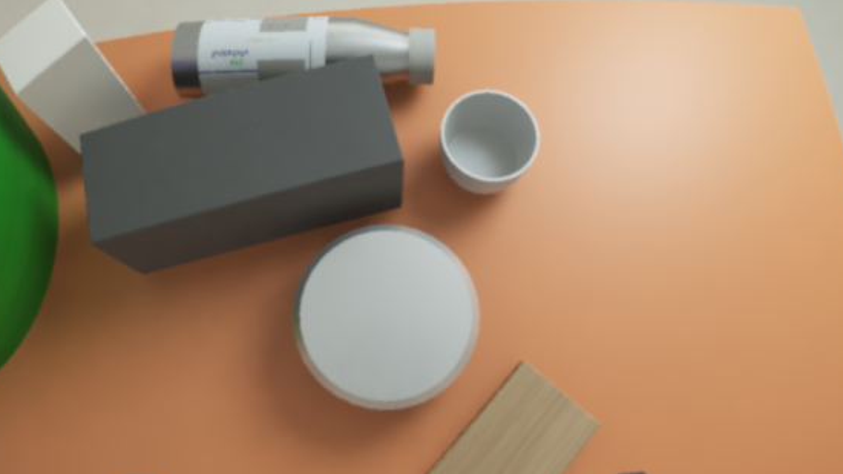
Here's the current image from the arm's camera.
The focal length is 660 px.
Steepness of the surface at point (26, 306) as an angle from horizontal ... 82 degrees
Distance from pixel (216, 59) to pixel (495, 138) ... 6.0 inches
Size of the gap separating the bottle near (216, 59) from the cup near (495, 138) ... 0.8 inches
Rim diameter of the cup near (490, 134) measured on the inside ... 1.8 inches
